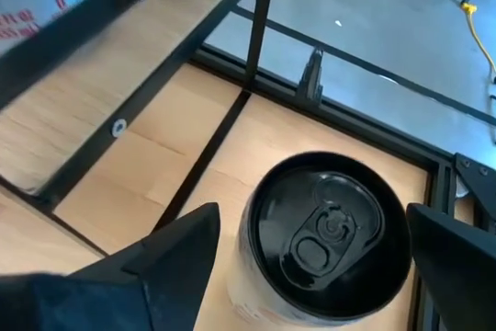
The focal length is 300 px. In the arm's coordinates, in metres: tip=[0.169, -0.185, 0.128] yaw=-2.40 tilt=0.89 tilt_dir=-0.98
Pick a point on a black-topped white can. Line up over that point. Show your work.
Black-topped white can: at (330, 229)
Going straight down, the gripper lands at: (315, 214)
Error right in the image ≈ 0.002 m
Error up in the image ≈ -0.008 m
Image right, in the arm's axes = (cos(yaw), sin(yaw)) = (cos(-2.40), sin(-2.40)) = (-0.737, -0.675)
Image up, in the arm's axes = (-sin(yaw), cos(yaw)) = (0.675, -0.737)
Move = error right × image right + error up × image up = 0.002 × (-0.737, -0.675) + (-0.008) × (0.675, -0.737) = (-0.007, 0.005) m
Goal = tip + move = (0.169, -0.185) + (-0.007, 0.005) = (0.162, -0.180) m
Length of the move = √((-0.007)² + 0.005²) = 0.009 m
Lined up to begin with (within 0.02 m)? 0.009 < 0.02, so yes
